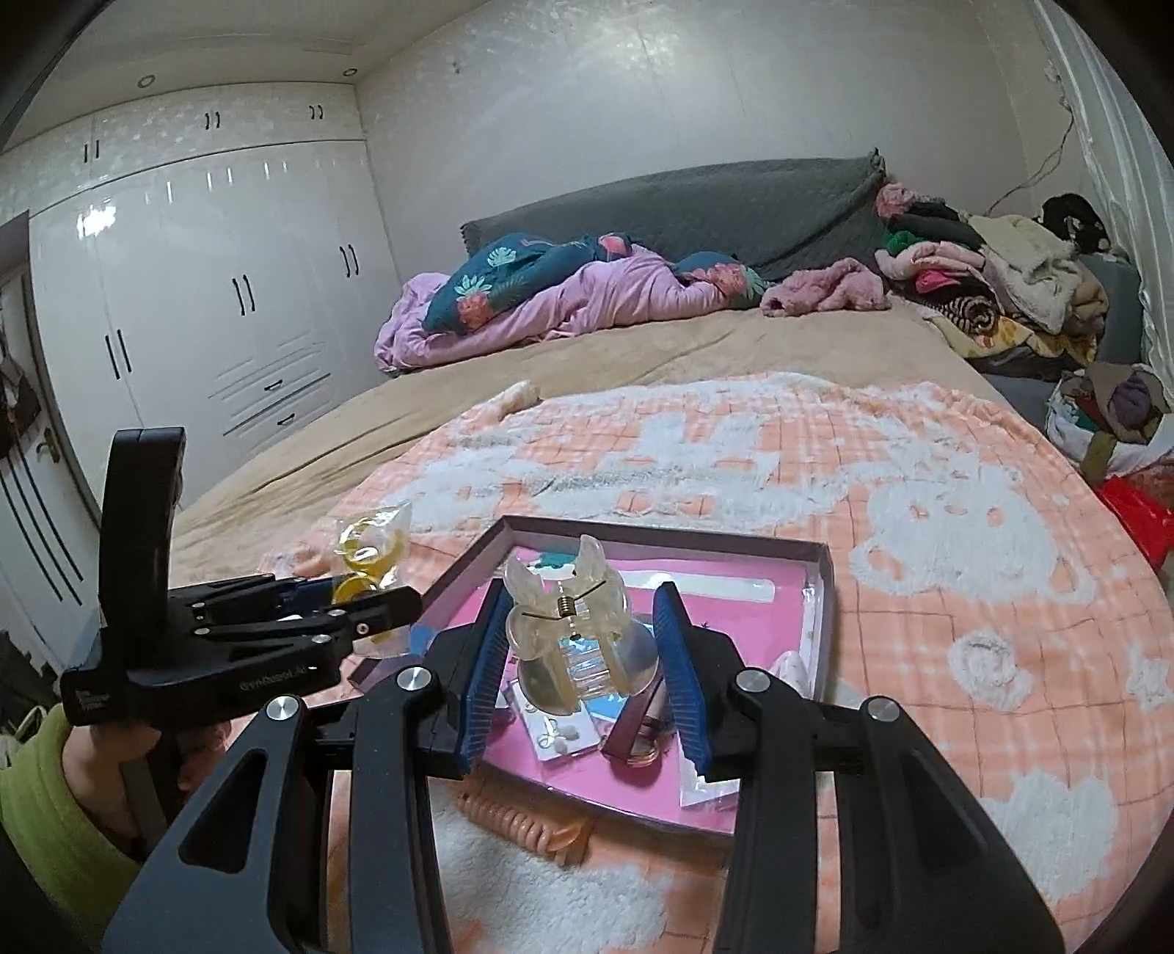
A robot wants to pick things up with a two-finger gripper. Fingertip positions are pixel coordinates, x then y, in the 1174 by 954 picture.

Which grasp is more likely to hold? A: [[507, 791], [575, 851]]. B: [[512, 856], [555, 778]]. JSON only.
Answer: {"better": "B", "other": "finger_hits_object"}

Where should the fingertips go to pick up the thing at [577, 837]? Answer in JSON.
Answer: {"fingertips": [[555, 871], [594, 790]]}

